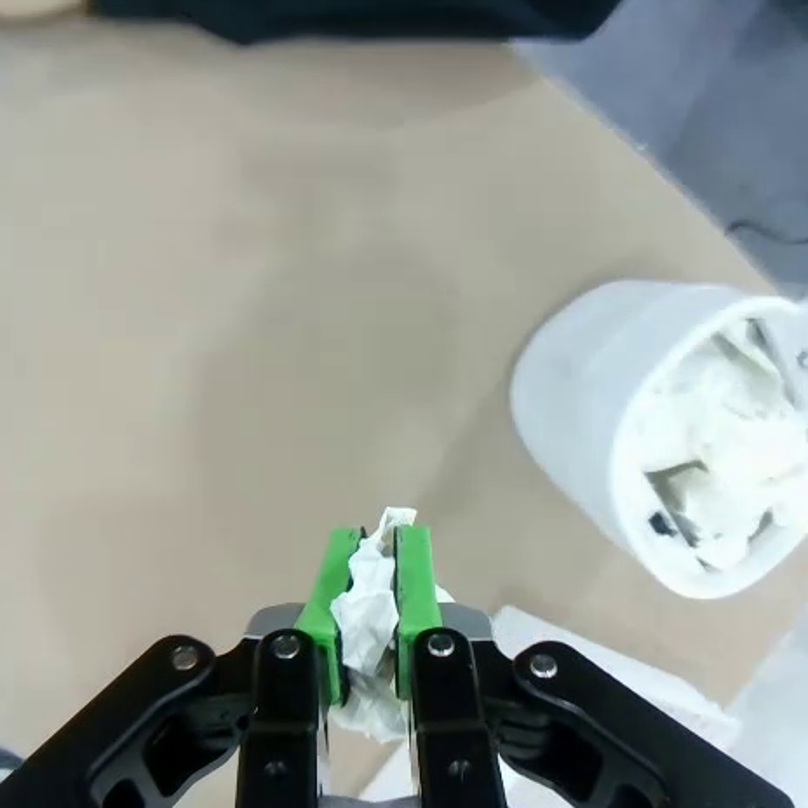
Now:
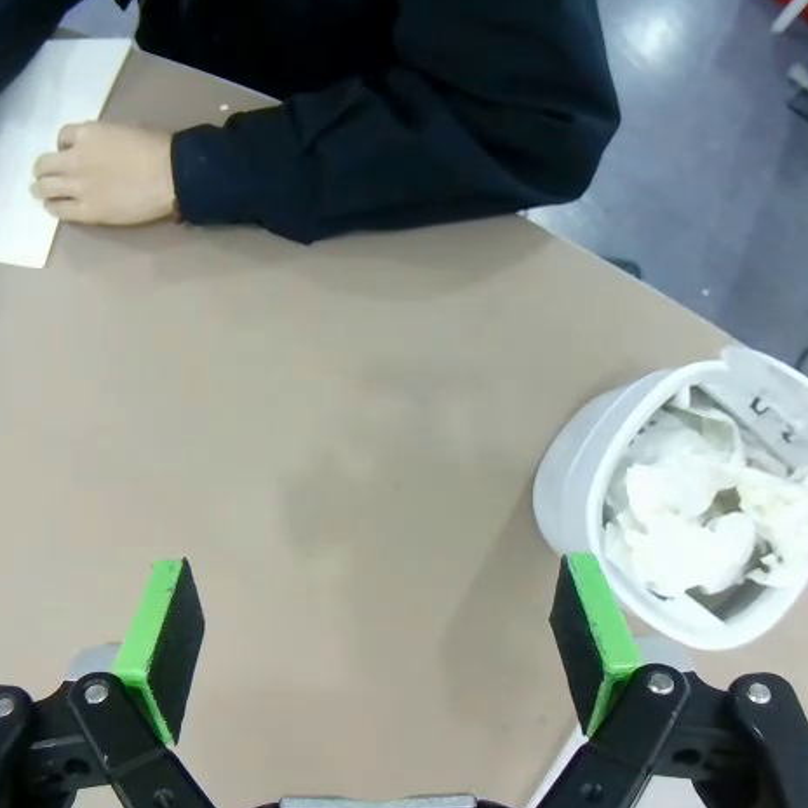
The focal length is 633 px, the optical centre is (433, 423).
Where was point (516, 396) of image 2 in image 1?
[474, 255]
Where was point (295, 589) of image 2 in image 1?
[200, 462]
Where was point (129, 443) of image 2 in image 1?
[10, 286]
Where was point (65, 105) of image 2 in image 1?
out of view
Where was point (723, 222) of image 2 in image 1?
[673, 82]
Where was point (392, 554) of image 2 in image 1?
[315, 426]
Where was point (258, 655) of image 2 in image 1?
[157, 536]
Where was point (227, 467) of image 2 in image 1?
[125, 317]
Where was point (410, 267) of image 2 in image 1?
[367, 89]
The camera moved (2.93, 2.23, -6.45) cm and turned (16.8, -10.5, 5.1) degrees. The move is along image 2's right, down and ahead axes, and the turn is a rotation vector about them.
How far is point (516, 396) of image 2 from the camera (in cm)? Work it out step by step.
Match in image 1: (474, 255)
Lens distortion: small
With the camera's turn undone = (474, 255) rotated by (-16.8, 10.5, -5.1) degrees = (583, 435)
Disparity in x = 583 - 516 = 67 px
Pixels from centre = 583 - 433 = 150 px
Depth = (focal length * move right - pixels from centre * move ahead) / disparity = (633 * 2.93 - 150 * (-6.45)) / 67 = (1854.69 - (-967.5)) / 67 = 2822.19 / 67 = 42.1 cm
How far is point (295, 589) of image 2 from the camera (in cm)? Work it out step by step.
Match in image 1: (200, 462)
Lens distortion: too large to triangulate
Estimated depth ≈ 40.4 cm
